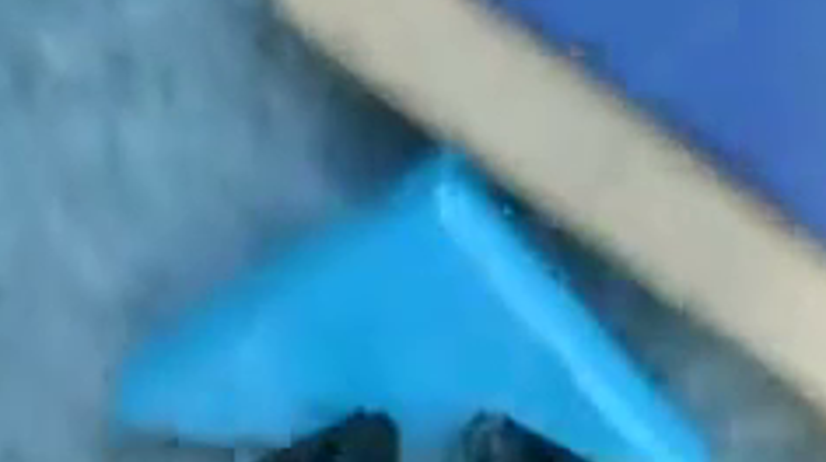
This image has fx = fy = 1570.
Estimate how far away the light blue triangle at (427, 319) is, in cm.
12.0
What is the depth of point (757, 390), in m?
0.12
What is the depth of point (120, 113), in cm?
12.1
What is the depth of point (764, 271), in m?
0.11
